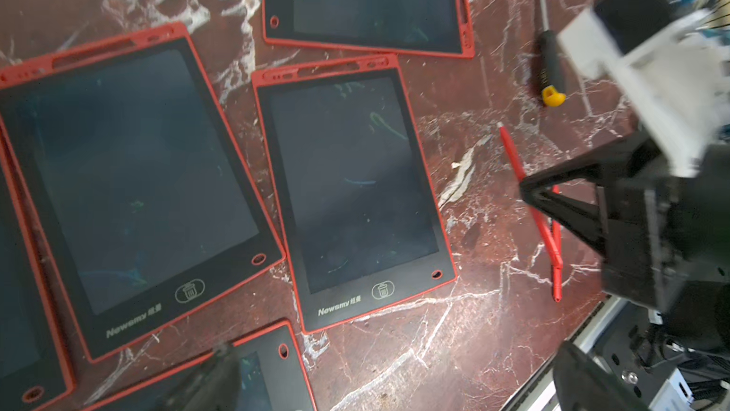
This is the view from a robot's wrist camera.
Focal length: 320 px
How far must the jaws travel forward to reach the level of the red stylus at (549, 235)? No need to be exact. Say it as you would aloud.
Eight inches.
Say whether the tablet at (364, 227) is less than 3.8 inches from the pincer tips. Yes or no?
No.
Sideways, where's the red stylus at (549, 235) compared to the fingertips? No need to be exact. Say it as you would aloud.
Right by six inches.
